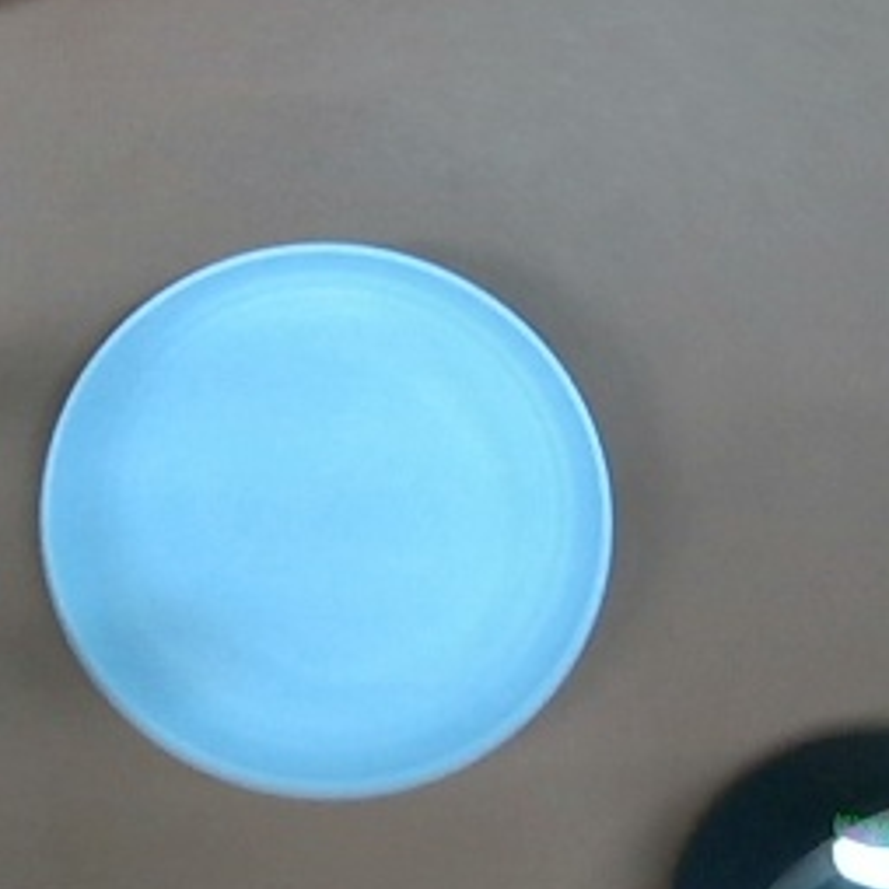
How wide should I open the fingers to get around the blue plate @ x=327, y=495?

7.8 in

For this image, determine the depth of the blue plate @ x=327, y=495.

19.3 in

